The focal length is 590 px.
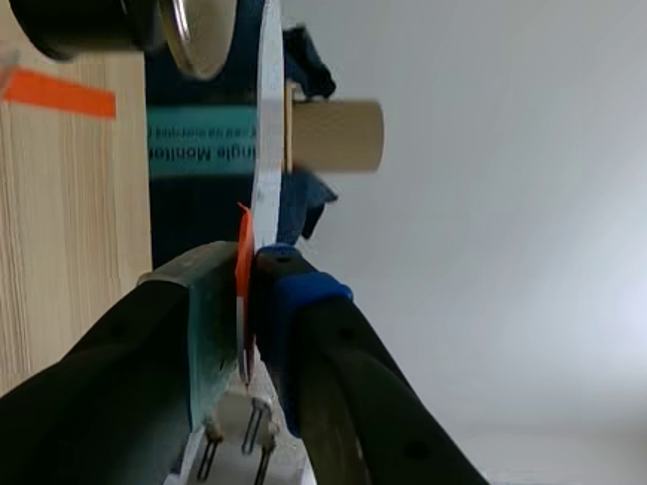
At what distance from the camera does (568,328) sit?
1733mm

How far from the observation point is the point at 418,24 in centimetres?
103.2

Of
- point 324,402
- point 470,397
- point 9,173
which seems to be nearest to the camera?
point 324,402

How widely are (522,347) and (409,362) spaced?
1.252ft

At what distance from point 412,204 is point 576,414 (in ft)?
4.354

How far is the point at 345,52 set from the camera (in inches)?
42.72

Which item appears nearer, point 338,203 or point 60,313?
point 60,313

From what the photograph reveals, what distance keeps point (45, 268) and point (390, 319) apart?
1529 millimetres

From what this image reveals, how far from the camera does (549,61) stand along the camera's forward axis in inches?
42.00

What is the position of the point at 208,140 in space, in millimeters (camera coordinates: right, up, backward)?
(-112, 99, -567)

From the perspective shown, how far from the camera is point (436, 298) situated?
66.38 inches

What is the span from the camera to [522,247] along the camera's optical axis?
1465 mm

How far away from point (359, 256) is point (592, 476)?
5.009ft

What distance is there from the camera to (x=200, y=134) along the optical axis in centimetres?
56.5

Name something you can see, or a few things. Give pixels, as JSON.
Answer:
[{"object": "paddle", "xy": [268, 92]}]

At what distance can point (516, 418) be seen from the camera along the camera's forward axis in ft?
7.493

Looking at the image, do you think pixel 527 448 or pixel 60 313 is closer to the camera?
pixel 60 313

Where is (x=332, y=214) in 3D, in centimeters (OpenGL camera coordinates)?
(2.1, 6.7, -144.3)
